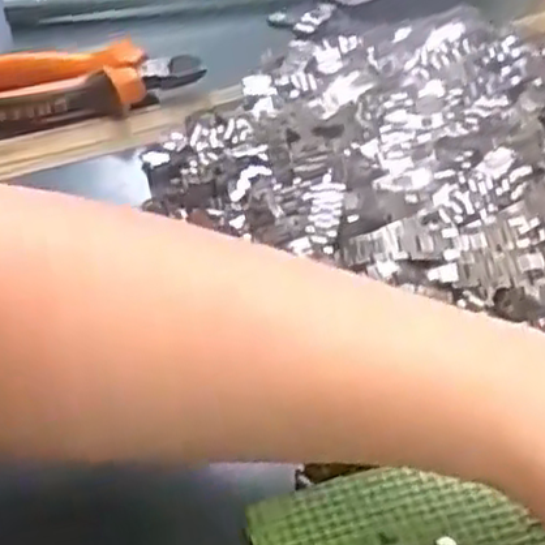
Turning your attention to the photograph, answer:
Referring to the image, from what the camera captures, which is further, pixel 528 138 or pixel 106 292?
pixel 528 138

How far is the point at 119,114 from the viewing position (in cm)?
52.8

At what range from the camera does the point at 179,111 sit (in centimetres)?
52.6

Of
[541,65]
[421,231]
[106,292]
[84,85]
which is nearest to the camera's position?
[106,292]

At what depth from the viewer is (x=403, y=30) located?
0.51 metres

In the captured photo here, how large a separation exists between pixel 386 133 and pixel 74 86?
0.20 meters

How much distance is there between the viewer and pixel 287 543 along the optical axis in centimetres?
31.1

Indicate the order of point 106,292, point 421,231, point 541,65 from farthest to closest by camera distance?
point 541,65 > point 421,231 > point 106,292

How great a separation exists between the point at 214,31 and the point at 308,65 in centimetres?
14.5

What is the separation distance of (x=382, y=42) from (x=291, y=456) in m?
0.30

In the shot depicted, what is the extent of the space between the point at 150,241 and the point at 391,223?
0.13 metres

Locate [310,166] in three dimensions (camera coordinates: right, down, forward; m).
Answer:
(0.018, -0.049, 0.424)

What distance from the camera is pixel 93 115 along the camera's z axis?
52.5cm

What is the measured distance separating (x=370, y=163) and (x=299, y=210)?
4.1cm

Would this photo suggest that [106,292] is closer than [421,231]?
Yes

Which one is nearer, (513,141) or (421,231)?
(421,231)

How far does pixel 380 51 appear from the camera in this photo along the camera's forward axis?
0.50m

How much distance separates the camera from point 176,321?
0.841 feet

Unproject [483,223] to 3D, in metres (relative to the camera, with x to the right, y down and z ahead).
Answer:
(0.085, -0.020, 0.373)

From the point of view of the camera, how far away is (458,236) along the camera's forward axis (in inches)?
14.50

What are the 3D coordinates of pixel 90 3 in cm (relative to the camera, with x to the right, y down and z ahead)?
(-12.3, -18.2, 61.9)

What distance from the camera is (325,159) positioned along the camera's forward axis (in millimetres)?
425

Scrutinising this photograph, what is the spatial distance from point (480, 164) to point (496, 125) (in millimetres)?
32
